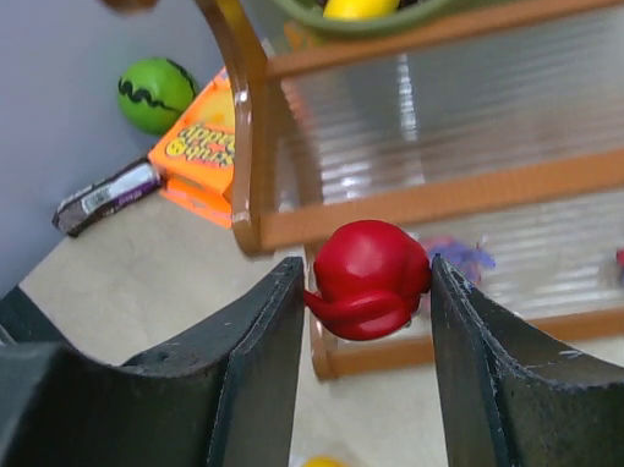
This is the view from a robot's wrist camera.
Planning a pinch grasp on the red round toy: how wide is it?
approx. 3.1 cm

